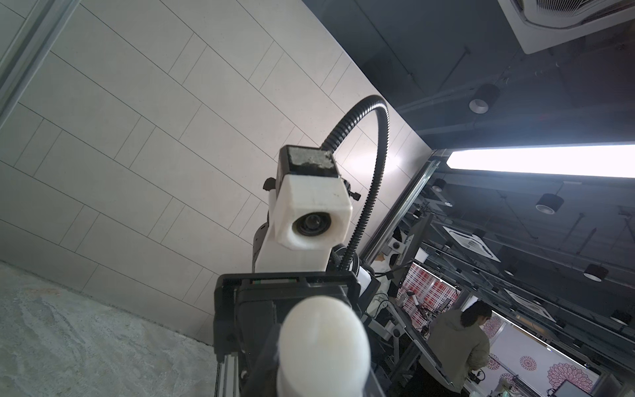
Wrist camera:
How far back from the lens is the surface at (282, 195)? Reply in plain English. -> I'd estimate 11.2 cm.
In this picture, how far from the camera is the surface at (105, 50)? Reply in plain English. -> I'd say 53.3 cm.
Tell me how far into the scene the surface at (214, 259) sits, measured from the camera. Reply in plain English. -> 70.7 cm, roughly.
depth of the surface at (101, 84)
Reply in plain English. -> 54.3 cm or so.
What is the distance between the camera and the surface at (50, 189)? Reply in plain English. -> Approximately 55.5 cm.
